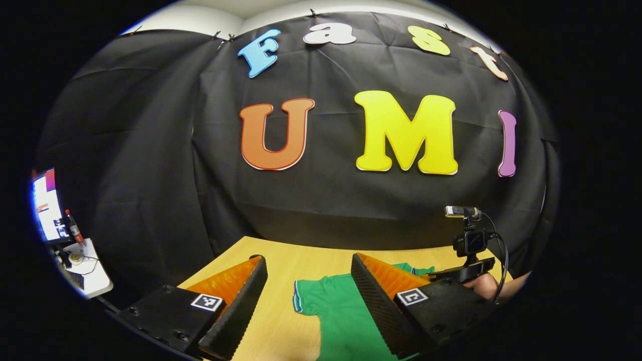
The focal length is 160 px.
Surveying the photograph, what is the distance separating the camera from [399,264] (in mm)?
395
